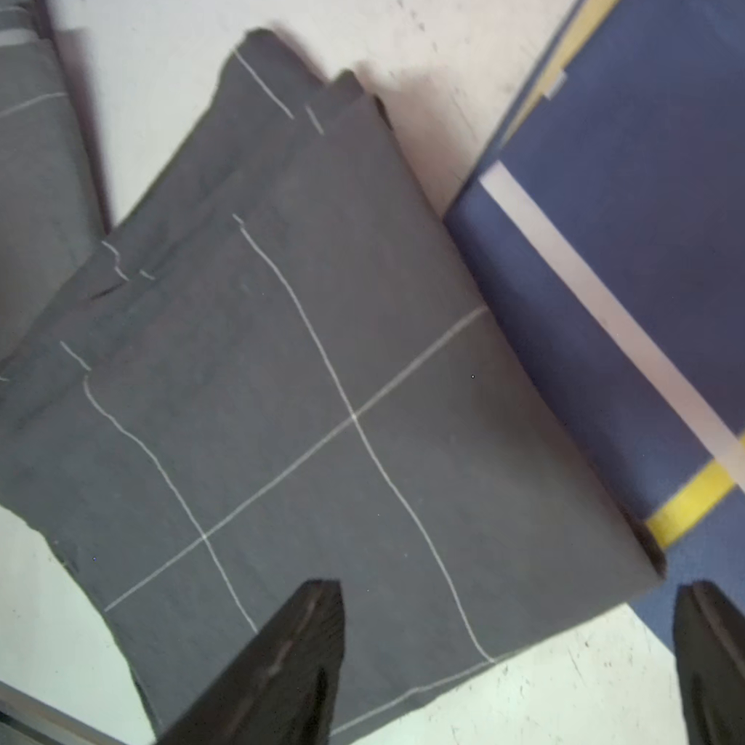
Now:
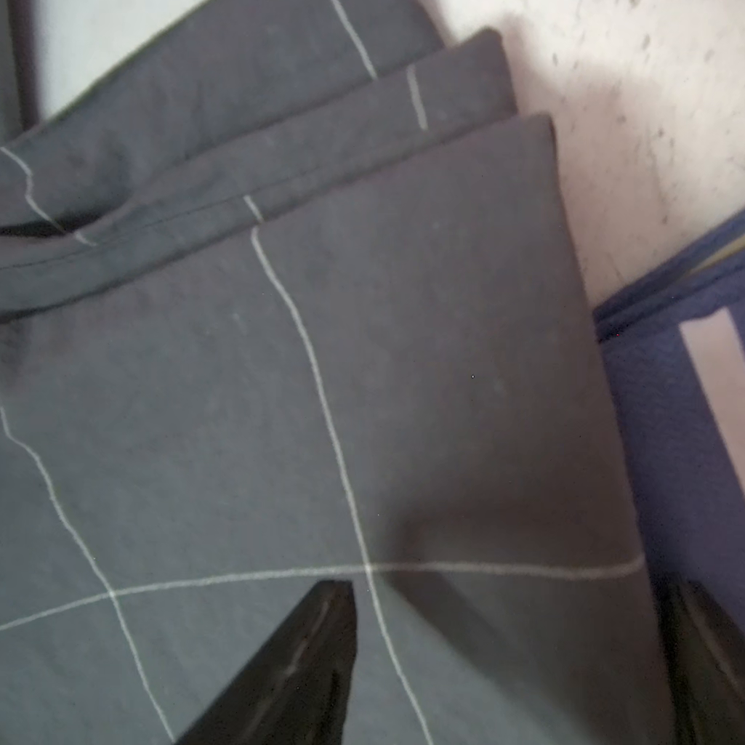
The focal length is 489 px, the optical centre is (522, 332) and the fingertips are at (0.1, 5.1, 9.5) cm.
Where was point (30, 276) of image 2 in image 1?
[119, 315]
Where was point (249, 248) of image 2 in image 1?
[241, 237]
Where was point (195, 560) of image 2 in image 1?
[252, 478]
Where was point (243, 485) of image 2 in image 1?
[271, 405]
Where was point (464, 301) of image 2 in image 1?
[360, 210]
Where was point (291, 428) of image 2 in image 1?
[291, 347]
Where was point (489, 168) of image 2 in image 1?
[351, 130]
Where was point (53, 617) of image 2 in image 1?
[173, 566]
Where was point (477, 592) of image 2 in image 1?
[413, 387]
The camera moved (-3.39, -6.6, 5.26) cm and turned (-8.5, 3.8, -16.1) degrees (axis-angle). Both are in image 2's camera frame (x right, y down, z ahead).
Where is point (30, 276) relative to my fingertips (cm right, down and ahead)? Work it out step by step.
In image 1: (119, 315)
Lens distortion: small
With the camera's turn undone = (119, 315) rotated by (8.5, -3.8, 16.1) degrees = (79, 111)
Parallax in y = 111 - 276 = -165 px
Pixels from centre = 111 - 332 = -221 px
Depth = (focal length * move down - pixels from centre * move ahead) / parallax = (489 * (-6.6) - (-221) * 5.26) / (-165) = (-3227.4 - (-1162.46)) / (-165) = -2064.94 / (-165) = 12.5 cm
Right of the camera = (x - centre x) * depth / focal length = (30 - 522) * 12.5 / 489 = -12.6 cm
Down from the camera = (y - centre y) * depth / focal length = (276 - 332) * 12.5 / 489 = -1.4 cm
From the fingertips = (right, down, depth) - fingertips = (-12.6, -1.4, 12.5) - (0.1, 5.1, 9.5) = (-12.7, -6.5, 3.0) cm
Would closing now pinch that exact spot? no
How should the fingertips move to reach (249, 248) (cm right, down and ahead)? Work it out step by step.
In image 1: (241, 237)
Lens distortion: small
With the camera's turn undone = (241, 237) rotated by (8.5, -3.8, 16.1) degrees = (232, 66)
Parallax in y = 66 - 248 = -182 px
Pixels from centre = 66 - 332 = -266 px
Depth = (focal length * move down - pixels from centre * move ahead) / parallax = (489 * (-6.6) - (-266) * 5.26) / (-182) = (-3227.4 - (-1399.16)) / (-182) = -1828.24 / (-182) = 10.0 cm
Right of the camera = (x - centre x) * depth / focal length = (249 - 522) * 10.0 / 489 = -5.6 cm
Down from the camera = (y - centre y) * depth / focal length = (248 - 332) * 10.0 / 489 = -1.7 cm
From the fingertips = (right, down, depth) - fingertips = (-5.6, -1.7, 10.0) - (0.1, 5.1, 9.5) = (-5.7, -6.8, 0.5) cm
Would closing now pinch that exact spot? no
